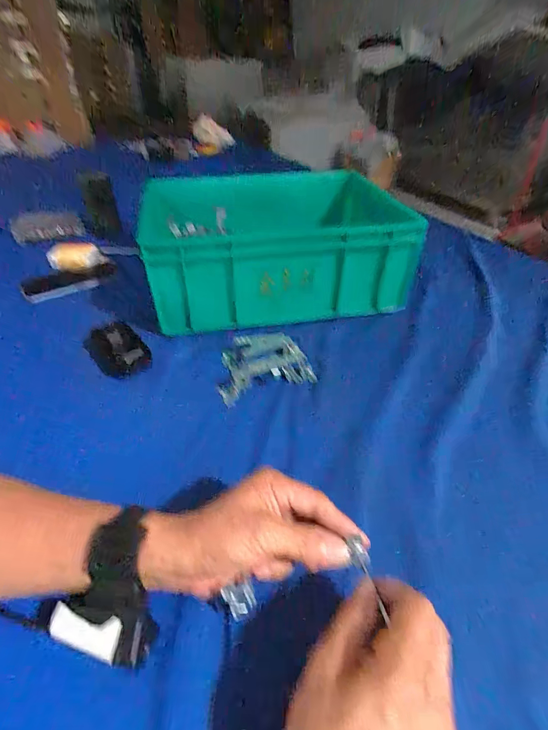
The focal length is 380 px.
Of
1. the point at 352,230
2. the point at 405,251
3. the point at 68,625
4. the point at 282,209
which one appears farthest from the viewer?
the point at 282,209

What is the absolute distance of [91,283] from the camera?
2.208 feet

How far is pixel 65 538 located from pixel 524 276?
780mm

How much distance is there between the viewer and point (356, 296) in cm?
60.3

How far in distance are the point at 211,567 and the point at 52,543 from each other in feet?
0.41

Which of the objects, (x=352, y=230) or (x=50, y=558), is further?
(x=352, y=230)

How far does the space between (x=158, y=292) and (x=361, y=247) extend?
29.3 cm

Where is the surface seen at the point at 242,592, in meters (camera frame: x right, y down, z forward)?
(-0.023, 0.165, 0.276)

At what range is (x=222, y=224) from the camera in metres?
0.79

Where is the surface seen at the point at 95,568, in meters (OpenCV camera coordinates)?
(-0.131, 0.150, 0.280)

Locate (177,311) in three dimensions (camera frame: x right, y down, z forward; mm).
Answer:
(-141, -79, 554)

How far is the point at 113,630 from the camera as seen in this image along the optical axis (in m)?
0.25

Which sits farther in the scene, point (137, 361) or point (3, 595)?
point (137, 361)

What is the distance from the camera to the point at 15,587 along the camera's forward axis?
278mm

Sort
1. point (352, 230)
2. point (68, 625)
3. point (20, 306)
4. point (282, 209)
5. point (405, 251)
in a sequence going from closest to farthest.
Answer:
point (68, 625), point (352, 230), point (405, 251), point (20, 306), point (282, 209)

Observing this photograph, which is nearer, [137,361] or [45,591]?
[45,591]

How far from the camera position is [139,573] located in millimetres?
274

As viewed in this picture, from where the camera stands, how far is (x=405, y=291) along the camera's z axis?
1.967 ft

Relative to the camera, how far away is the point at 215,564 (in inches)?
10.32

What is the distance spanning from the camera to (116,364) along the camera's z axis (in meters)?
0.54

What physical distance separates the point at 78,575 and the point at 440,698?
247mm

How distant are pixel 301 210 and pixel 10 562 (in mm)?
718

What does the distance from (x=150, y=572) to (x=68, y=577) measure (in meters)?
0.06
